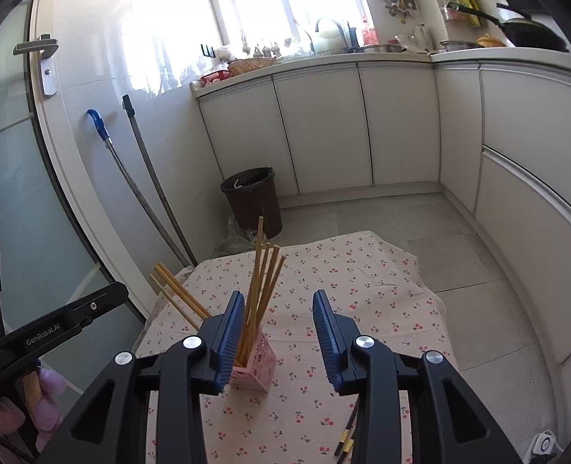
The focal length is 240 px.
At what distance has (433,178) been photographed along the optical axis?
1099mm

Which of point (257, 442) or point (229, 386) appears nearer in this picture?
point (257, 442)

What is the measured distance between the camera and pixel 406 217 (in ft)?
3.432

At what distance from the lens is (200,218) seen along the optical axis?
1017 mm

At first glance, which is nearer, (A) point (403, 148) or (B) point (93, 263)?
(B) point (93, 263)

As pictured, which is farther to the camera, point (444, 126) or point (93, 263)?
point (444, 126)

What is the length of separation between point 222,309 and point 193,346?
1.386 ft

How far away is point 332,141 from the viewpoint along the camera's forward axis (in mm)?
1085

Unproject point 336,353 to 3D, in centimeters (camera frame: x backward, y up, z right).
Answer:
(-7.5, -4.4, 1.9)

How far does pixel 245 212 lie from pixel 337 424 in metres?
0.923

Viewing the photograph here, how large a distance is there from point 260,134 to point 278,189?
32.1 cm

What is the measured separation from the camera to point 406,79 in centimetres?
83.6

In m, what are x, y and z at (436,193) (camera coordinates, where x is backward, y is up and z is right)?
(-1.150, 0.230, 0.878)

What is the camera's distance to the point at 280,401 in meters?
0.285

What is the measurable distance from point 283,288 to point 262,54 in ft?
5.333

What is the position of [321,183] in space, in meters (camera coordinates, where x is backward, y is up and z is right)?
(-1.227, 0.258, 0.189)

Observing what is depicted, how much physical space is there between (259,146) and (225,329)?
3.824 ft

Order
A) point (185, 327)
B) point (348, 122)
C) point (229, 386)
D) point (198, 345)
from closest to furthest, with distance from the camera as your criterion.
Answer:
1. point (198, 345)
2. point (229, 386)
3. point (185, 327)
4. point (348, 122)

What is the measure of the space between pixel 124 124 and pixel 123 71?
8.67 inches

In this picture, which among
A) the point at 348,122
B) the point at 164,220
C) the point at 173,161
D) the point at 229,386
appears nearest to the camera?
the point at 229,386

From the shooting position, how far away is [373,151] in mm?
1082

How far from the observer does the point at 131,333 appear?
0.448 metres

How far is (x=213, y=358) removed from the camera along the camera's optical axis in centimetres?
7.2
